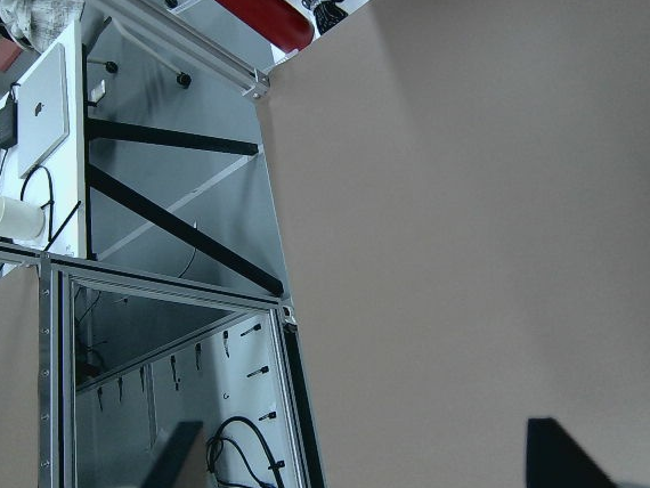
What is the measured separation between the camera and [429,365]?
1.716ft

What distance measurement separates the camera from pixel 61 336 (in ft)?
3.288

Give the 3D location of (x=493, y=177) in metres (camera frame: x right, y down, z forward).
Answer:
(0.166, -0.066, 0.526)

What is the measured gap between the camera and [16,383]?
981 mm

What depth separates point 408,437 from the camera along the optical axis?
0.515 m

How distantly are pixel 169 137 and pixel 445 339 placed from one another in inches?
47.20

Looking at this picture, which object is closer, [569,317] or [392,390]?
[569,317]

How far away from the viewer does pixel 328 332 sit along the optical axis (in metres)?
0.600

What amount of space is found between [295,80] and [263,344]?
1.021 meters

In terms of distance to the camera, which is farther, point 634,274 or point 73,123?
point 73,123

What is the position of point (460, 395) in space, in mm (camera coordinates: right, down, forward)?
(126, 141, 497)

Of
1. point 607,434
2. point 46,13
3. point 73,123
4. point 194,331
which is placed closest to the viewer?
point 607,434

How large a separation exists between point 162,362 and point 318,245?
1.366m

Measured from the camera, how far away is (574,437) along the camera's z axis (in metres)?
0.433

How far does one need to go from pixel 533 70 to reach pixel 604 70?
64 millimetres

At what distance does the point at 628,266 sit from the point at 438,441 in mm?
228

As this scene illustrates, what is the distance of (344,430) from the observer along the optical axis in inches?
21.98

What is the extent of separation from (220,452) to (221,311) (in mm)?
444

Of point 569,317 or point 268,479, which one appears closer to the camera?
point 569,317

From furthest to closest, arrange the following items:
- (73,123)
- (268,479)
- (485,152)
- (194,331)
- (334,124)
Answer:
1. (194,331)
2. (268,479)
3. (73,123)
4. (334,124)
5. (485,152)

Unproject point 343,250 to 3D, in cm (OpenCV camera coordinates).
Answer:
(2.2, 0.7, 61.1)

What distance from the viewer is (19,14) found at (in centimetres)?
195.6

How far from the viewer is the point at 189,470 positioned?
0.410 ft
